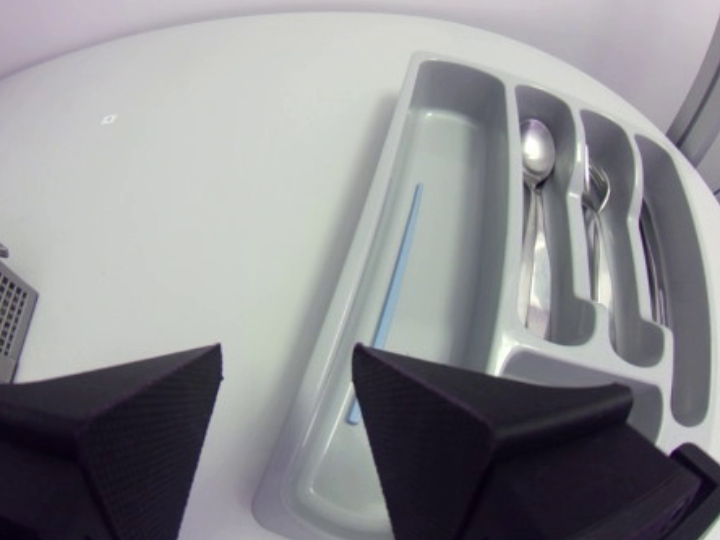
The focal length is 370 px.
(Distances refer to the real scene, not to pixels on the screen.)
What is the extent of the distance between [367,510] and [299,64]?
1.378 ft

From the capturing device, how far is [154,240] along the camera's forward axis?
0.796ft

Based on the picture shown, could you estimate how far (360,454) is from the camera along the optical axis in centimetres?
18.2

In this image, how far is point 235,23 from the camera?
1.437ft

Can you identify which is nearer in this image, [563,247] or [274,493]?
[274,493]

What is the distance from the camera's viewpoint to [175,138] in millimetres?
301

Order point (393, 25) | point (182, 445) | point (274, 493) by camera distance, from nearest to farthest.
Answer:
point (182, 445) < point (274, 493) < point (393, 25)

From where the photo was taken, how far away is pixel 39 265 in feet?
0.736

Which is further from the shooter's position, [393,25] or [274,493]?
[393,25]

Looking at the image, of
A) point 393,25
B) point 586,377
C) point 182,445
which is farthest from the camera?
point 393,25

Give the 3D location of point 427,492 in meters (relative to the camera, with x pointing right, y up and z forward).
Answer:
(0.018, -0.050, 0.073)

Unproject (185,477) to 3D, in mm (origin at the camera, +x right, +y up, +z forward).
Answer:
(-46, -60, 84)

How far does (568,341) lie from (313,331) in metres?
0.158

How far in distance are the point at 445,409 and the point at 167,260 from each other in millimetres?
228

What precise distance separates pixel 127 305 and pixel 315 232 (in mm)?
142

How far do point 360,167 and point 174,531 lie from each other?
267mm

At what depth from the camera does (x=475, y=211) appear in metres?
0.267

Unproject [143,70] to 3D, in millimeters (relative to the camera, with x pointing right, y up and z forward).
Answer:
(-276, 268, 374)

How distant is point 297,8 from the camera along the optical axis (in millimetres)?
468

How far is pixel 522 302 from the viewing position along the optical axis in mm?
229

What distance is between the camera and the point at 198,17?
459 mm

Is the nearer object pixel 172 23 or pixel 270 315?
pixel 270 315

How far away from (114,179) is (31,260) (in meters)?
0.109
